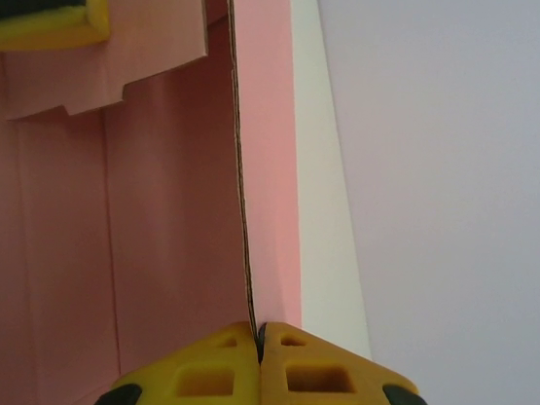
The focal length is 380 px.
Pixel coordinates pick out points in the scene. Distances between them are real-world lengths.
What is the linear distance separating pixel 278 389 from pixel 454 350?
21.89 inches

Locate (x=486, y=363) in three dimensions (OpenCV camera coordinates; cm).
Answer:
(28.9, 21.5, 51.2)

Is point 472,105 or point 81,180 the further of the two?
point 472,105

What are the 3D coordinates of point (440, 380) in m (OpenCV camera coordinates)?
(0.243, 0.254, 0.547)

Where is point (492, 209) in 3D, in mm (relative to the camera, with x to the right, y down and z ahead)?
(268, 9, 463)

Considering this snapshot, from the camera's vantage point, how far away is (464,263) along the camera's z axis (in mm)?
493

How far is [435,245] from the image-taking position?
50.3 cm

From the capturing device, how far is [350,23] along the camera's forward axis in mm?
481

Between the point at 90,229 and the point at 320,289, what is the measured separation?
0.944 feet

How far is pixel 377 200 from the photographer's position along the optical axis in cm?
52.4

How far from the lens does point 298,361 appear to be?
0.237 ft

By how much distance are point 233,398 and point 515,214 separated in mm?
492

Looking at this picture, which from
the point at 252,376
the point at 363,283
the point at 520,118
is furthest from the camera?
the point at 363,283

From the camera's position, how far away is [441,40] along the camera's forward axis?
442 mm

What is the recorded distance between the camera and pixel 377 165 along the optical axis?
51.2 centimetres

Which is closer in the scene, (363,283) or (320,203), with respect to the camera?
(320,203)

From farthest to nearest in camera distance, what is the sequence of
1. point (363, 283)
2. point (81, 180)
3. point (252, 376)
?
point (363, 283)
point (81, 180)
point (252, 376)

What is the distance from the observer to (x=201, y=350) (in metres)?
0.08

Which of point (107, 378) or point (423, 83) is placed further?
point (423, 83)

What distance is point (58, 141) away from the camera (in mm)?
151

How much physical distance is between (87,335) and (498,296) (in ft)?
1.62

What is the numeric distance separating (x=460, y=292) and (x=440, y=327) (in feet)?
0.20

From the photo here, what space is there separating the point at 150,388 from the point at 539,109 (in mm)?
492
